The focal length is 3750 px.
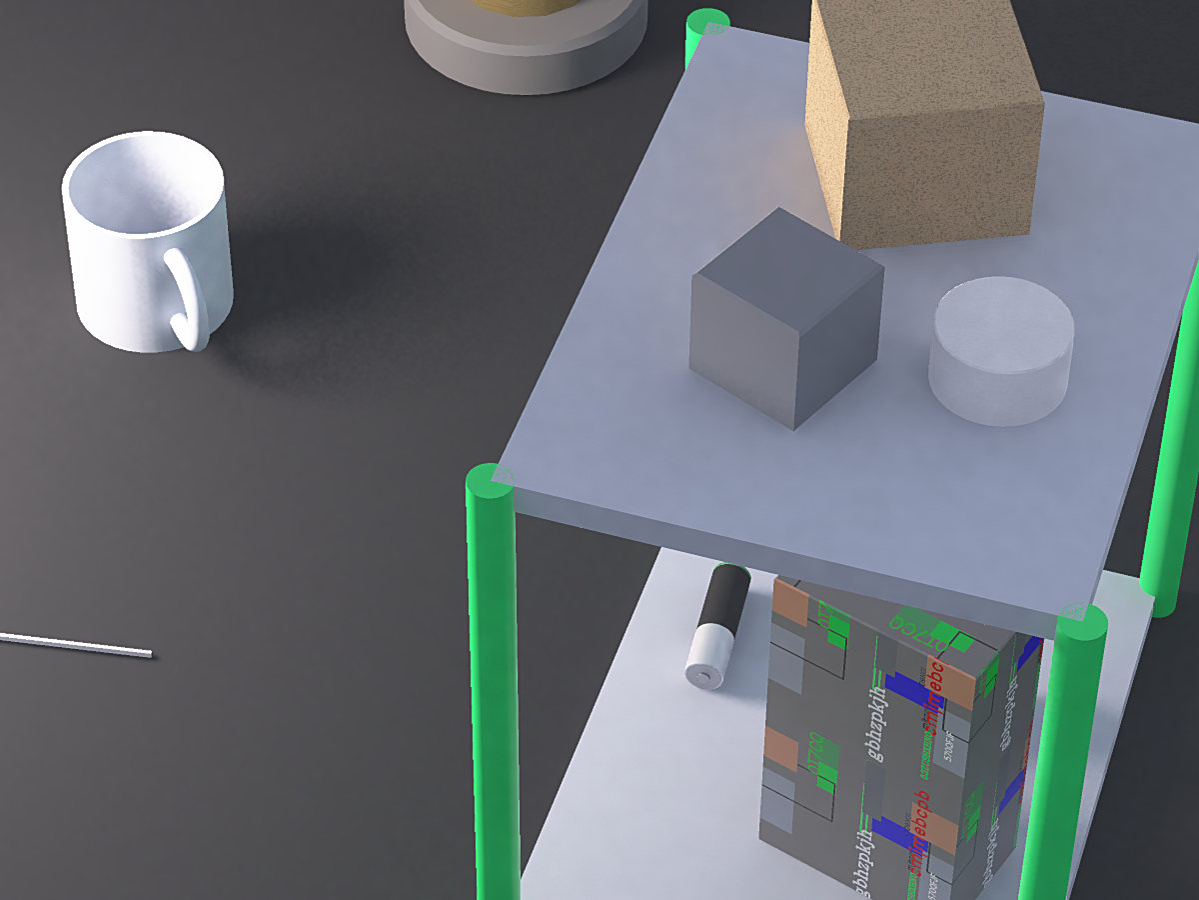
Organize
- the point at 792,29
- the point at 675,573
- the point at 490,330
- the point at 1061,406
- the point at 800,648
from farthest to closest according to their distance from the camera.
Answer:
1. the point at 792,29
2. the point at 490,330
3. the point at 675,573
4. the point at 800,648
5. the point at 1061,406

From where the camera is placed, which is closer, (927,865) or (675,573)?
(927,865)

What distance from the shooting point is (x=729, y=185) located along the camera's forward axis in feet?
5.065

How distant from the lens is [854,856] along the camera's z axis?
162.5cm

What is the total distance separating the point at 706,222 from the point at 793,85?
0.311ft

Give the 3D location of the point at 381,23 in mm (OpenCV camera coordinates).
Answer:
(-121, -236, 2079)

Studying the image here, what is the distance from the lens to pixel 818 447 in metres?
1.438

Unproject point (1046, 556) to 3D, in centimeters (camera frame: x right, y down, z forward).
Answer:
(16.7, 4.0, 139.9)

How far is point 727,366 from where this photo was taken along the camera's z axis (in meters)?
1.448

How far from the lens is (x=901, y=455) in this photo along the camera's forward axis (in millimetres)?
1436

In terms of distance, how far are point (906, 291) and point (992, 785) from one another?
0.741ft

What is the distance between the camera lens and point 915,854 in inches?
62.88

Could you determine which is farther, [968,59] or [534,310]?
[534,310]

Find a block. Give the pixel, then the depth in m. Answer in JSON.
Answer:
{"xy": [785, 317], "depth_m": 1.413}

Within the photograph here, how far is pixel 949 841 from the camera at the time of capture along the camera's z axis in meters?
1.577

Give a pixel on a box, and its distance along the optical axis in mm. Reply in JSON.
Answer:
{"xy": [894, 742], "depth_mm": 1558}

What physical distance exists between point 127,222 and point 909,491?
0.637 meters

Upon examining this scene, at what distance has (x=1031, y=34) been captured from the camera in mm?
3098

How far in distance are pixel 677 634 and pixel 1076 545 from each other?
37.3 cm
